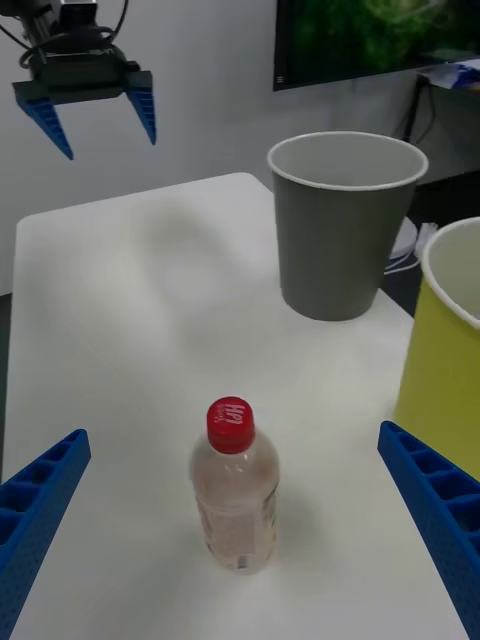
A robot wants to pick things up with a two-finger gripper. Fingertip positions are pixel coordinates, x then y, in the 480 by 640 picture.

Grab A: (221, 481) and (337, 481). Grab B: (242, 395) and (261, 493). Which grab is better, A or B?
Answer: B

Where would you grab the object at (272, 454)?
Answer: [[178, 450], [287, 454]]

